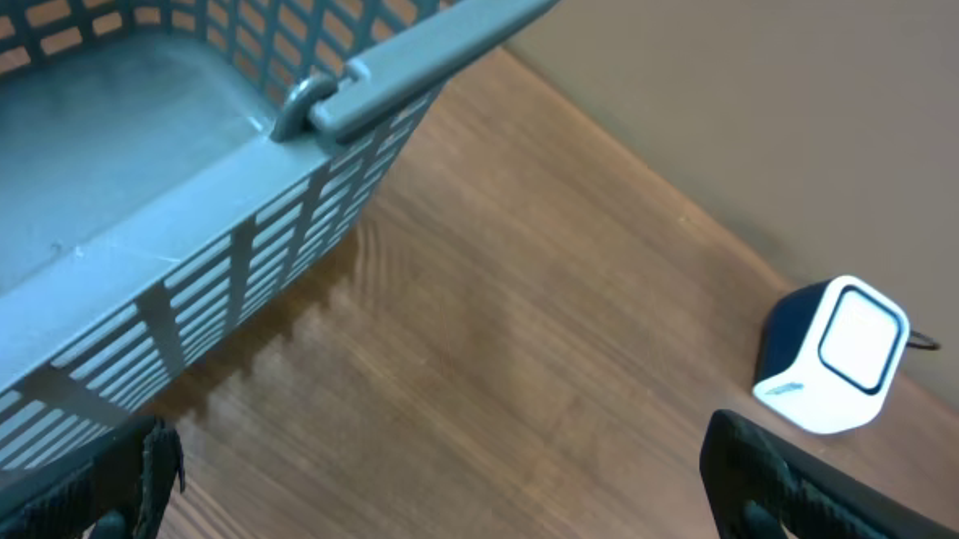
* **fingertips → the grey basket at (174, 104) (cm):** 39.2
